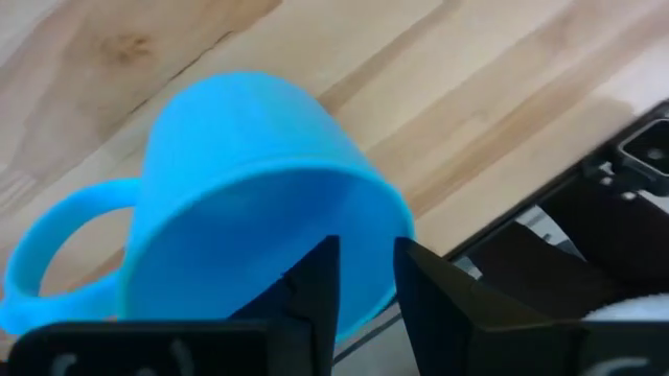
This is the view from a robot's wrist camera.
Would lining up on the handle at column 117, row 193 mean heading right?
no

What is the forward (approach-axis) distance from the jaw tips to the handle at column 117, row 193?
Still 0.049 m.

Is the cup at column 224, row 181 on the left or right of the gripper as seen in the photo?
Left, that's it.

